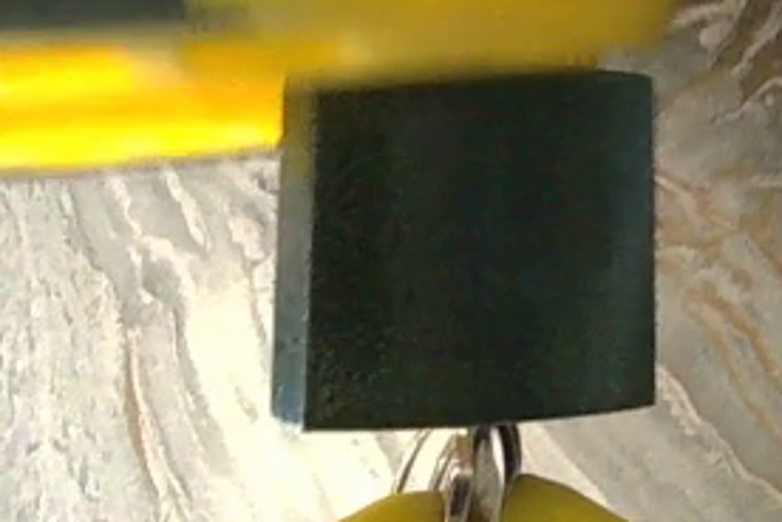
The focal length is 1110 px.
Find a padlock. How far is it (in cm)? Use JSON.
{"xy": [463, 248], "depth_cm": 7.8}
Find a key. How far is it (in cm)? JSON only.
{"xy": [474, 466], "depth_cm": 8.7}
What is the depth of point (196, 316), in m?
0.177
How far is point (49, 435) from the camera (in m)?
0.188
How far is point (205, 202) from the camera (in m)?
0.183
